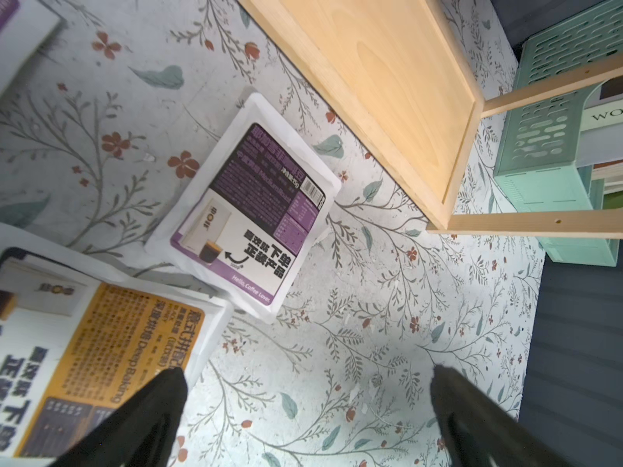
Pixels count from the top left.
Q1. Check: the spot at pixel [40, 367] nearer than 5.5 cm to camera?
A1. no

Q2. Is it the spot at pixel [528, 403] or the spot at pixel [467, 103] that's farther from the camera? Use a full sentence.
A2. In terms of distance to the camera, between the spot at pixel [528, 403] and the spot at pixel [467, 103] the larger belongs to the spot at pixel [528, 403].

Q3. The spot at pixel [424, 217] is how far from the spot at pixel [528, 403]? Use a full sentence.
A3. The direct distance between the spot at pixel [528, 403] and the spot at pixel [424, 217] works out to 48.2 cm.

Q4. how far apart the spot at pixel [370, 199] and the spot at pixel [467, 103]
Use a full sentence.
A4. Measured in 3D, the distance from the spot at pixel [370, 199] to the spot at pixel [467, 103] is 18.0 cm.

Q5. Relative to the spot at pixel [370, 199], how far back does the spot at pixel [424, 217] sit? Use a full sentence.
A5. Seen from the camera, the spot at pixel [424, 217] lies further off than the spot at pixel [370, 199] by about 5.1 cm.

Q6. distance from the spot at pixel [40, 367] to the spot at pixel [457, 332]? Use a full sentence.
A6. Measured point to point, the spot at pixel [40, 367] and the spot at pixel [457, 332] are 40.2 cm apart.

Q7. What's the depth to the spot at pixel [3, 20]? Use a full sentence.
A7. The image puts the spot at pixel [3, 20] at a depth of 11.3 cm.

